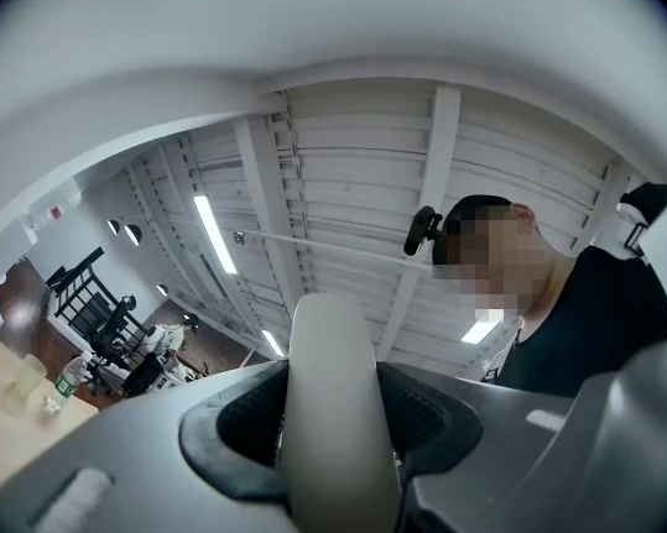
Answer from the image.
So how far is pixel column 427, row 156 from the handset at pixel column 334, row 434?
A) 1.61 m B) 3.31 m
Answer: A
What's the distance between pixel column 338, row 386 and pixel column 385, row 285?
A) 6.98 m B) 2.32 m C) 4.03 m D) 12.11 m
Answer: B
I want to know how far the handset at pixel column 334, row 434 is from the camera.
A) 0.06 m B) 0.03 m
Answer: A
